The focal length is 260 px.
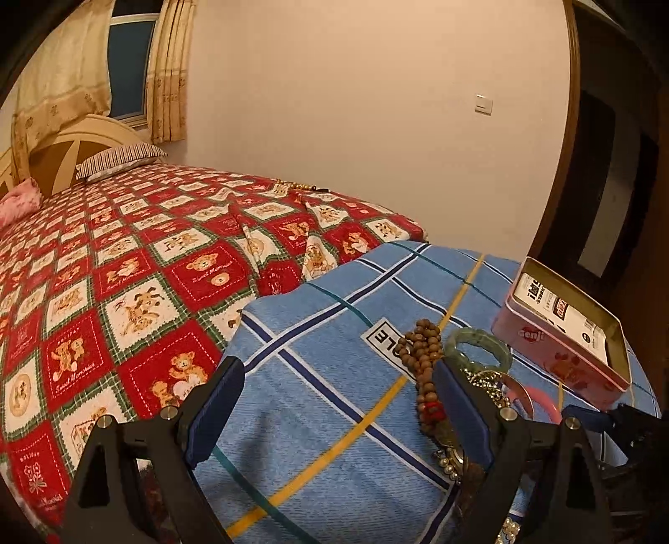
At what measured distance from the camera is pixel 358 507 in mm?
97

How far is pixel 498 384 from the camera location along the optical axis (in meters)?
0.166

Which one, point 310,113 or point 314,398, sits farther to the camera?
point 310,113

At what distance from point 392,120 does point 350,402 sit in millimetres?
1391

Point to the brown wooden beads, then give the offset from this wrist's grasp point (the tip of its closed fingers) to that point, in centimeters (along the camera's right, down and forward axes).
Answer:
(422, 352), offset (6.3, 1.2, 4.7)

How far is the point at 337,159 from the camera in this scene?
4.616 ft

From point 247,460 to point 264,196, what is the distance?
0.493 metres

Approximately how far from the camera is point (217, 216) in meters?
0.389

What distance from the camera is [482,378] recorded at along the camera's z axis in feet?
0.546

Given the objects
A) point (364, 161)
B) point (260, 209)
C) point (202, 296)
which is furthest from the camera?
point (364, 161)

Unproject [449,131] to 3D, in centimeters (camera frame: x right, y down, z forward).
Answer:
(55.1, -76.8, 100.4)

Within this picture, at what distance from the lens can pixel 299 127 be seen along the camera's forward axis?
4.651ft

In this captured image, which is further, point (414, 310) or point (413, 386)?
point (414, 310)

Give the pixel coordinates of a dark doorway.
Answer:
(606,176)

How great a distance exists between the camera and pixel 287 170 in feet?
5.362

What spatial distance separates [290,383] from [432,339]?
0.106 m

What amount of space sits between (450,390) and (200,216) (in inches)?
17.61

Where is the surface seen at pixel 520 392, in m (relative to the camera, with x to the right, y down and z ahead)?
(0.153, 0.087, 0.162)

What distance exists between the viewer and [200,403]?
72 millimetres

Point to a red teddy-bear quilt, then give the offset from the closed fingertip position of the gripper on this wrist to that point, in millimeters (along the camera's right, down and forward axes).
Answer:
[126,260], offset (-280, -72, 124)

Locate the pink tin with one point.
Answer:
(560, 331)

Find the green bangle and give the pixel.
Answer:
(479, 350)
